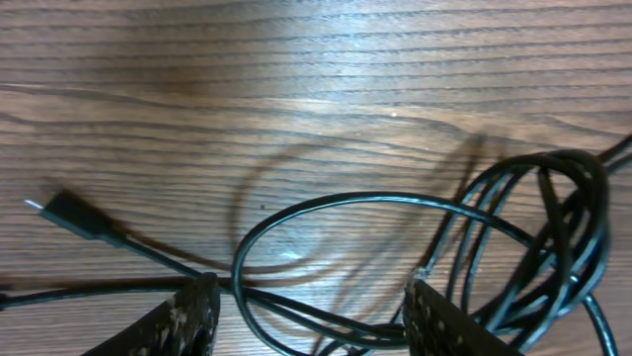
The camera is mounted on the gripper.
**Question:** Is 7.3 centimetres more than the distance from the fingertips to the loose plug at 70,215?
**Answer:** no

